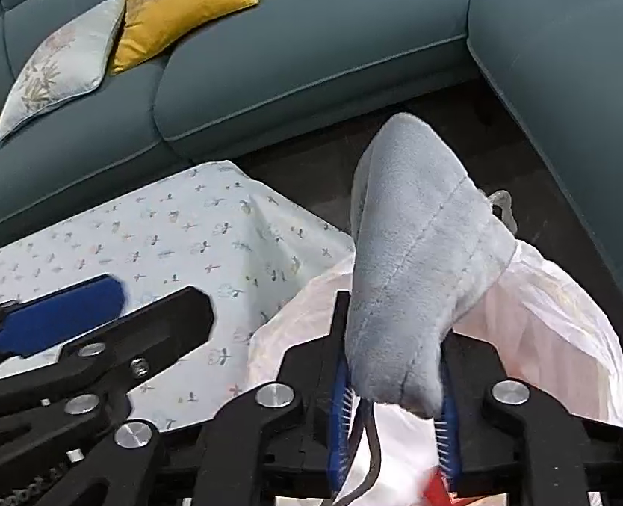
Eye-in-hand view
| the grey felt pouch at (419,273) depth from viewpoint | 10 centimetres. |
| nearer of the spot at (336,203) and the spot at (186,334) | The spot at (186,334). |
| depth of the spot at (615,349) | 25 centimetres. |
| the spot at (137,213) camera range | 57 centimetres. |
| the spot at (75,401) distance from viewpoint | 8 centimetres. |
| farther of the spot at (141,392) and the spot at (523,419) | The spot at (141,392). |
